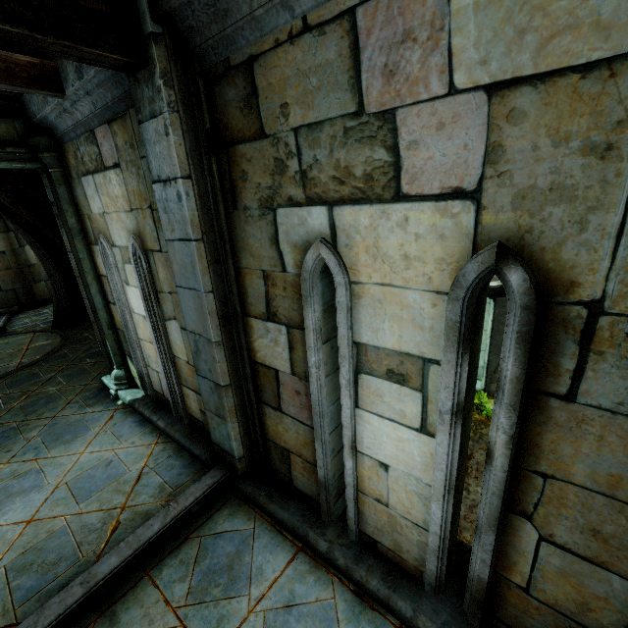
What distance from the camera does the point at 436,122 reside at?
4.55ft

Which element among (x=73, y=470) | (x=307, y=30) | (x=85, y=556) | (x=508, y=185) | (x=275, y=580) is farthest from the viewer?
(x=73, y=470)

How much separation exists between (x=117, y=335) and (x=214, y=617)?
4.19 meters

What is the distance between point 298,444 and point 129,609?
1.79 m

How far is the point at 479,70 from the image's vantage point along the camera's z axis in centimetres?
124

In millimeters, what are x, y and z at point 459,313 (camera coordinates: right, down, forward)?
(714, -2, 1538)

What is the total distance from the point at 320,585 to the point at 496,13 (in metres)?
3.64

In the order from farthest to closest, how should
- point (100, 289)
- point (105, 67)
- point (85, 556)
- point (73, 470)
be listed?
point (100, 289) → point (73, 470) → point (85, 556) → point (105, 67)

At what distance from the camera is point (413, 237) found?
161 centimetres

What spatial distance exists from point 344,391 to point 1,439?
5.44 meters

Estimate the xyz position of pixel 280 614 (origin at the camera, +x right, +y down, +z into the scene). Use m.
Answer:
(-0.26, 2.28, 2.38)

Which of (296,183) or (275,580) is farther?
(275,580)

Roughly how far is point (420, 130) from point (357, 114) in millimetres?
353

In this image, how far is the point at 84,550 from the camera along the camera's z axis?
2.94 metres

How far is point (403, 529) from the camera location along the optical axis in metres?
2.34

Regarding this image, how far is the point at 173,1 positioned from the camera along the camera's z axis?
1878 millimetres

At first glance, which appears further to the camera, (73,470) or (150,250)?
(73,470)

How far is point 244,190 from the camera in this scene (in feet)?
7.43

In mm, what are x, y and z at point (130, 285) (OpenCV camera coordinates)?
(-2435, -383, 4156)

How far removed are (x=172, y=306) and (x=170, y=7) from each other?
8.37 feet

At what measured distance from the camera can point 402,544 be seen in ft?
7.88

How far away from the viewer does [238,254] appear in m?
2.53
